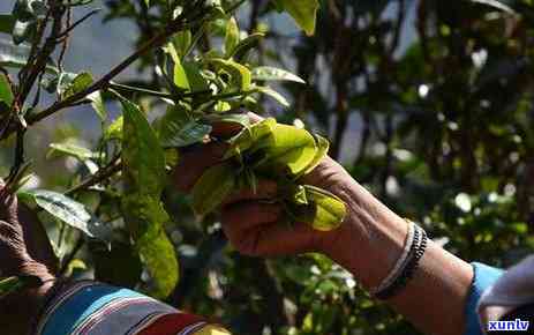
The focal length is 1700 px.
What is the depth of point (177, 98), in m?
1.185
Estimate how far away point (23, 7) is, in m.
1.156
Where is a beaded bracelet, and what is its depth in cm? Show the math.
Position in the image: (407, 265)
Opposite edges: (383, 299), (426, 232)
Apparent size = sqrt((426 - 383)^2 + (299 - 232)^2) = 80 px
Physical size: about 6.2 cm
Distance = focal length * physical size / apparent size = 1700 * 6.2 / 80 = 131.8 cm
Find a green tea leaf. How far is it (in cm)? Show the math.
Position in the image: (147, 199)
Opposite edges: (130, 102), (163, 296)
Apparent size = sqrt((163 - 130)^2 + (296 - 102)^2) = 197 px
Physical size: about 13.9 cm
Distance = focal length * physical size / apparent size = 1700 * 13.9 / 197 = 119.9 cm
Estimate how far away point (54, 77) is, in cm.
118.1
